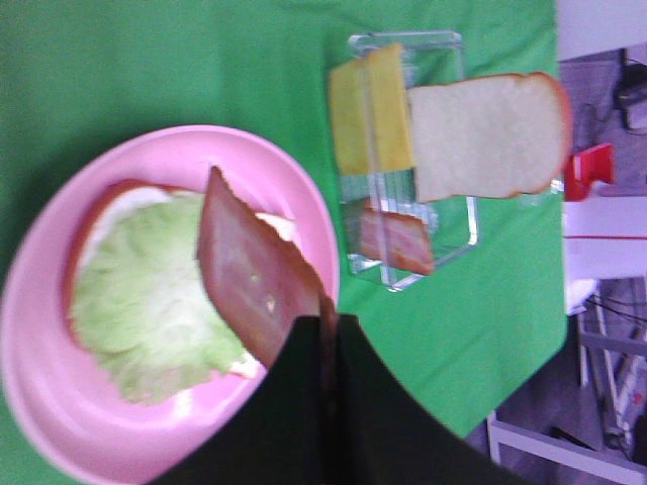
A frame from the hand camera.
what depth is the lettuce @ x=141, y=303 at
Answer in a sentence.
The lettuce @ x=141, y=303 appears at a camera distance of 10.5 in.

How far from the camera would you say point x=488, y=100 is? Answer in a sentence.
From the look of it, point x=488, y=100 is 16.4 in from the camera.

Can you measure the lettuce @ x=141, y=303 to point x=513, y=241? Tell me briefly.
Straight-line distance, the lettuce @ x=141, y=303 to point x=513, y=241: 18.9 in.

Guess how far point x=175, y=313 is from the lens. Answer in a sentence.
The z-distance from the camera to point x=175, y=313 is 11.1 in.

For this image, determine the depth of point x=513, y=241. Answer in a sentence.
From the lens, point x=513, y=241 is about 24.2 in away.

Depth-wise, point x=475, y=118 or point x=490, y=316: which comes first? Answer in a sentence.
Of point x=475, y=118 and point x=490, y=316, nearest the camera position is point x=475, y=118.

